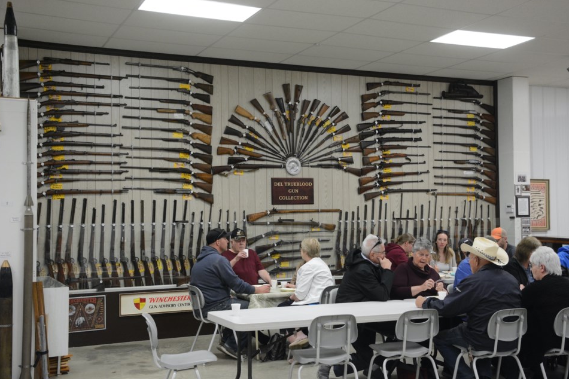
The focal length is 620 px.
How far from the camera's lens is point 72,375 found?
6108 millimetres

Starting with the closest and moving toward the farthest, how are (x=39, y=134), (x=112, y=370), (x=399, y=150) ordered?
(x=112, y=370) → (x=39, y=134) → (x=399, y=150)

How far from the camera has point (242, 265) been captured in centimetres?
756

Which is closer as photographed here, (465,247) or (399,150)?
(465,247)

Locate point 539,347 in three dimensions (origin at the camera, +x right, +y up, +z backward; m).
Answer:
(2.09, -1.30, -5.08)

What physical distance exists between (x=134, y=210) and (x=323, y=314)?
3.94 metres

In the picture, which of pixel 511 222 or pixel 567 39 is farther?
pixel 511 222

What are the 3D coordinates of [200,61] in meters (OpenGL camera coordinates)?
(-1.17, 1.79, -8.63)

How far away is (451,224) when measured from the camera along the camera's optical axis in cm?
1019

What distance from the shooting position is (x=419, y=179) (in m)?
10.1

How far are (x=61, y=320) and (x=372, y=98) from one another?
19.0 ft

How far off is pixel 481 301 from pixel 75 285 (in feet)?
15.7

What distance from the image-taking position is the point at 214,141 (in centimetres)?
872

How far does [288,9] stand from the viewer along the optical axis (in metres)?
6.75

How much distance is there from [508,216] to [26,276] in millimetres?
7788

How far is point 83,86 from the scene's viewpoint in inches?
311

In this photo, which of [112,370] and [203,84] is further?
[203,84]

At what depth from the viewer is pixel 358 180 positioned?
9673mm

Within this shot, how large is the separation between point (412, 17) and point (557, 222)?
602 cm

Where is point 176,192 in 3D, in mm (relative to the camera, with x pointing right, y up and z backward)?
(-1467, -45, -8396)

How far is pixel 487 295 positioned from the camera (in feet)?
15.8

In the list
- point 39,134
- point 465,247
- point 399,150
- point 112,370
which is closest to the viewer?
point 465,247

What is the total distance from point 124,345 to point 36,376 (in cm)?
177
